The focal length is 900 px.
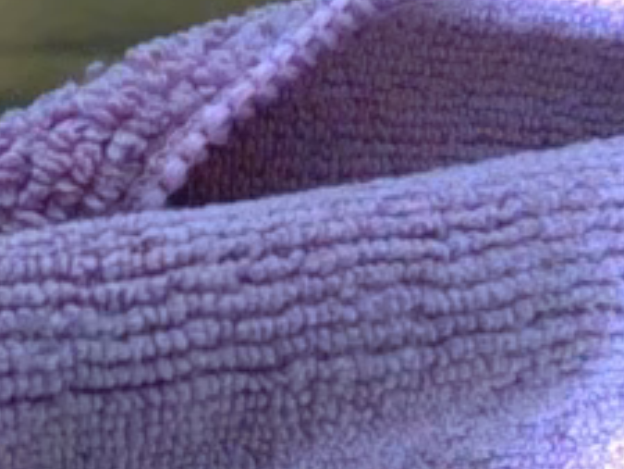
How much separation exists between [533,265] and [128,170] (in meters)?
0.041

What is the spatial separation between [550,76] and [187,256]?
5.0cm

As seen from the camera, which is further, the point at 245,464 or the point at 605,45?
the point at 605,45

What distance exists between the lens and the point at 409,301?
0.295ft

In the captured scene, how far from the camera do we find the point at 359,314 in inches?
3.47

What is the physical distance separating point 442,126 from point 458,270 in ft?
0.067

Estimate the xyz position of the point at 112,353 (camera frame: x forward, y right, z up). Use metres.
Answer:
(0.080, -0.018, -0.011)

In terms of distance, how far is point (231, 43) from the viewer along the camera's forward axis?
0.094 metres

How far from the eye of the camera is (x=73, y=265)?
8.0 centimetres

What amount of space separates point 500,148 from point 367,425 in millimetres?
36

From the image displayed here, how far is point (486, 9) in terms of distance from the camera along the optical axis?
0.103 metres

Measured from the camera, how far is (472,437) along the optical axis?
0.316 ft

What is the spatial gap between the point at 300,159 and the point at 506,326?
2.7cm

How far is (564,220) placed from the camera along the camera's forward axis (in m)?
0.095

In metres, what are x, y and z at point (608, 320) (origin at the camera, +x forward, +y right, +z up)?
(0.097, 0.030, -0.009)

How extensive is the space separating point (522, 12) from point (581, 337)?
0.118 feet

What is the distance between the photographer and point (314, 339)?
3.41 inches

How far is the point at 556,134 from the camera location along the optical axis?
0.109 metres

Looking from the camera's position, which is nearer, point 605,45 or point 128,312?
point 128,312

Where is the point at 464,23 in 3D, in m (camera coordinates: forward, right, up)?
(0.103, 0.016, 0.022)
